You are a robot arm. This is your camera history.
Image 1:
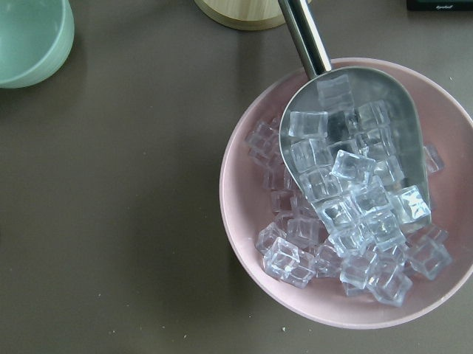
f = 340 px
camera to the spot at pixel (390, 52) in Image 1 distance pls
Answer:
The depth is 35.7 cm.
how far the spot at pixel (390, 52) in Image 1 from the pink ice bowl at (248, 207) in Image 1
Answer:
22.3 cm
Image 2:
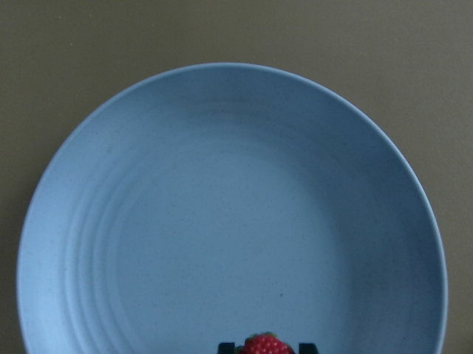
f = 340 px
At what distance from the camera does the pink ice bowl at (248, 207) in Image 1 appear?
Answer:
Maybe 30.7 cm.
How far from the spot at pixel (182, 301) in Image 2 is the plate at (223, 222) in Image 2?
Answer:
Close to 5.2 cm.
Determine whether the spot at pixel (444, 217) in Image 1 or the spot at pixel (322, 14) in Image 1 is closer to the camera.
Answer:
The spot at pixel (444, 217) in Image 1, it seems.
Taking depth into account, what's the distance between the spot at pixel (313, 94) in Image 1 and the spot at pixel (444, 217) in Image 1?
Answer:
~15.3 cm
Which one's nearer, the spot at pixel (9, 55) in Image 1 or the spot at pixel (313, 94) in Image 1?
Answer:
The spot at pixel (313, 94) in Image 1, I think.
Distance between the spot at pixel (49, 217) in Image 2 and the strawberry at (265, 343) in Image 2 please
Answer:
The distance is about 14.0 cm.
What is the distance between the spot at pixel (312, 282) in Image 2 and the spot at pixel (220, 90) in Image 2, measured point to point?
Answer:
12.1 cm or so.
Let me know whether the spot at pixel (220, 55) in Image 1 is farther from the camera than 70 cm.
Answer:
No.
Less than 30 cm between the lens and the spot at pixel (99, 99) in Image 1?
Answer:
No.
